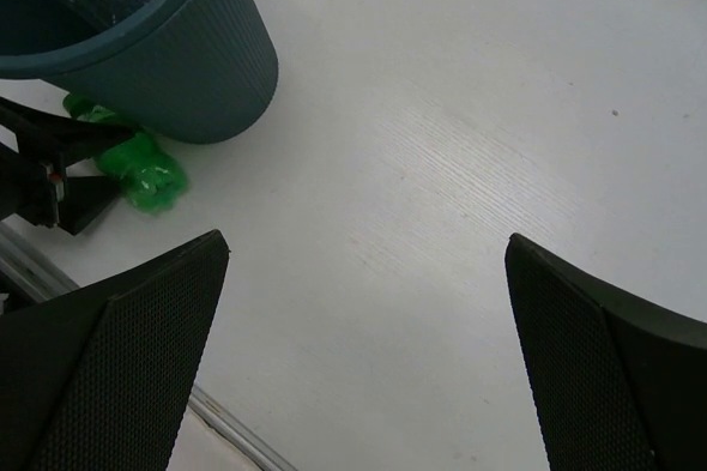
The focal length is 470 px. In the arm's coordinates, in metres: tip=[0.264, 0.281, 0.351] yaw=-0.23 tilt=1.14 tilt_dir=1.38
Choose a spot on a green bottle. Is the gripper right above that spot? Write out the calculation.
Green bottle: at (152, 180)
Spot straight below the gripper: (404, 289)
Gap right in the picture: about -0.250 m
Gap up in the picture: about 0.104 m
Picture right, in the arm's axes = (cos(yaw), sin(yaw)) = (cos(-0.23), sin(-0.23)) = (0.974, -0.228)
Picture up, in the arm's axes = (-sin(yaw), cos(yaw)) = (0.228, 0.974)
Move = gap right * picture right + gap up * picture up = -0.250 * (0.974, -0.228) + 0.104 * (0.228, 0.974) = (-0.220, 0.158) m
Goal = tip + move = (0.264, 0.281) + (-0.220, 0.158) = (0.044, 0.439) m
Length of the move = sqrt((-0.220)^2 + 0.158^2) = 0.271 m
Lined up (within 0.02 m)? 0.271 >= 0.02, so no
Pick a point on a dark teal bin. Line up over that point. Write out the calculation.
Dark teal bin: at (187, 68)
Spot straight below the gripper: (404, 289)
Gap right in the picture: about -0.158 m
Gap up in the picture: about 0.156 m
Picture right, in the arm's axes = (cos(yaw), sin(yaw)) = (cos(-0.23), sin(-0.23)) = (0.974, -0.228)
Picture up, in the arm's axes = (-sin(yaw), cos(yaw)) = (0.228, 0.974)
Move = gap right * picture right + gap up * picture up = -0.158 * (0.974, -0.228) + 0.156 * (0.228, 0.974) = (-0.118, 0.188) m
Goal = tip + move = (0.264, 0.281) + (-0.118, 0.188) = (0.146, 0.469) m
Length of the move = sqrt((-0.118)^2 + 0.188^2) = 0.222 m
Already lined up (within 0.02 m)? 0.222 >= 0.02, so no
